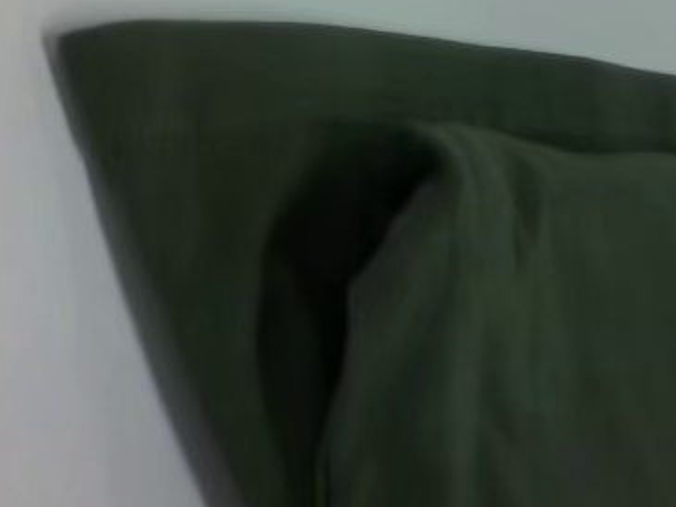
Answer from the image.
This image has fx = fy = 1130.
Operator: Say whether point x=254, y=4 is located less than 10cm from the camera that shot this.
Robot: No.
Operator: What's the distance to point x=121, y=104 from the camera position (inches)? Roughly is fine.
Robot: Approximately 7in.
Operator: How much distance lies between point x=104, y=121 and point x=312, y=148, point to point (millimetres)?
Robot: Approximately 42mm.
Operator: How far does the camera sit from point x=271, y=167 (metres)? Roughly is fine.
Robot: Approximately 0.20m.
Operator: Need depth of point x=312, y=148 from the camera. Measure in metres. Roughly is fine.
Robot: Approximately 0.20m.
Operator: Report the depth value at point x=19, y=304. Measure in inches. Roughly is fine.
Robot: Approximately 6in.
